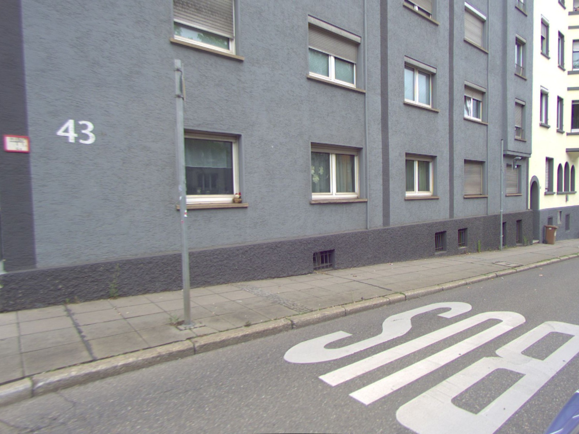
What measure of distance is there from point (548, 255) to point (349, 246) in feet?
27.8

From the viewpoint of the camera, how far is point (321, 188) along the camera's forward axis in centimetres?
864

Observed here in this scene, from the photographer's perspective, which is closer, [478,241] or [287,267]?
[287,267]

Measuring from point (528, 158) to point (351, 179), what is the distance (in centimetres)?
1162

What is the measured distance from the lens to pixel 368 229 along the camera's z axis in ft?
29.7

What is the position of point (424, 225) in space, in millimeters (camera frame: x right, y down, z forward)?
(4052, 231, 10669)

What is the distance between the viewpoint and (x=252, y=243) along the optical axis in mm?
6905

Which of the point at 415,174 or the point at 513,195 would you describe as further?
the point at 513,195

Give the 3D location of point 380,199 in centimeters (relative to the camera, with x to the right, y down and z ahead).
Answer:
(240, -45, 943)

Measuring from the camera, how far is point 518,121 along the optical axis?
15.3 m

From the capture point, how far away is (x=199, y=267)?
6.22m

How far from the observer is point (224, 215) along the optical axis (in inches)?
259

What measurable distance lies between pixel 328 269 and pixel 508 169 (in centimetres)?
1110

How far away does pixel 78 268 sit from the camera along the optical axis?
5101mm

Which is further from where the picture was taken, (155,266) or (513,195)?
(513,195)

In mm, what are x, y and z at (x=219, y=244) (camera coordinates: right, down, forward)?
(-1252, 477, 6530)

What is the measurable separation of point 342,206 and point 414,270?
2.25m

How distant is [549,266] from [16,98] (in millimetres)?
12844

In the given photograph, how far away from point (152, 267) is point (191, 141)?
89.9 inches

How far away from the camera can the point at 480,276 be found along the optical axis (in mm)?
8206

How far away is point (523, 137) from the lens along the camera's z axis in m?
15.1

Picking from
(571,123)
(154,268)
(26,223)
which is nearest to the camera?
(26,223)

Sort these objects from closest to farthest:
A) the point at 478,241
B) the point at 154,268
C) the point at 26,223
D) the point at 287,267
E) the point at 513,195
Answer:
the point at 26,223 → the point at 154,268 → the point at 287,267 → the point at 478,241 → the point at 513,195
